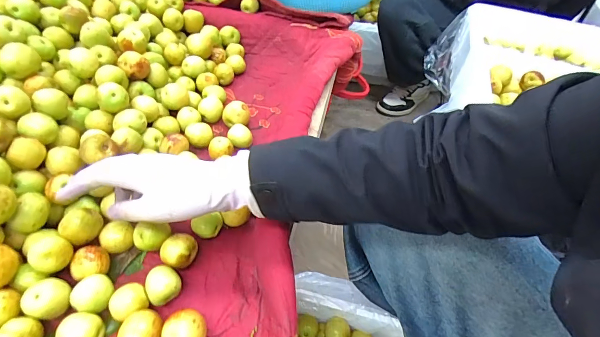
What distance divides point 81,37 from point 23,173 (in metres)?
0.236

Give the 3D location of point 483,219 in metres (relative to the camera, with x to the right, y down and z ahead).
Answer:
(0.148, 0.041, 0.280)

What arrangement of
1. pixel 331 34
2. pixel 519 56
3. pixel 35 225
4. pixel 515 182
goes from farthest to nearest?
pixel 519 56 > pixel 331 34 > pixel 35 225 > pixel 515 182

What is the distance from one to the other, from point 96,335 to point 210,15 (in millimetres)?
594

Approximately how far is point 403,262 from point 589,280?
0.745 feet

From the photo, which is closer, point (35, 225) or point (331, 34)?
point (35, 225)

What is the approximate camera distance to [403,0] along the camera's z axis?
93.6 centimetres

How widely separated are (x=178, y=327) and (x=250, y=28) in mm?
557

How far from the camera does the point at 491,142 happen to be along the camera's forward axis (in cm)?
25.3

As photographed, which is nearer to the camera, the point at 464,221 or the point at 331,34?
the point at 464,221

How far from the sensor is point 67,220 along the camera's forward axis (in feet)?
1.205

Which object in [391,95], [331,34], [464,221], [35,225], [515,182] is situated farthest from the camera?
[391,95]

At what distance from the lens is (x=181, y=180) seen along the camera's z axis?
1.115 ft

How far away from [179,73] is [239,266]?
14.41 inches

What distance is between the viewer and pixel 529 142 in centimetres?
23.2

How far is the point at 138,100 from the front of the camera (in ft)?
1.581

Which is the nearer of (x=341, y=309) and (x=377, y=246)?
(x=377, y=246)

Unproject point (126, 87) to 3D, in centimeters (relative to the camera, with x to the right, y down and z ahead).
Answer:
(-24.7, -11.6, 49.3)

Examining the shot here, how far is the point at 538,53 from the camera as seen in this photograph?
87.8cm

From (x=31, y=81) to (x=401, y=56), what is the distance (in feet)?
2.785

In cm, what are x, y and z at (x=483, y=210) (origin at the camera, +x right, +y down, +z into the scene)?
(14.4, 3.3, 27.2)

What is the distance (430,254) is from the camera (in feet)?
1.203

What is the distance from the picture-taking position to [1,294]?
32.0cm
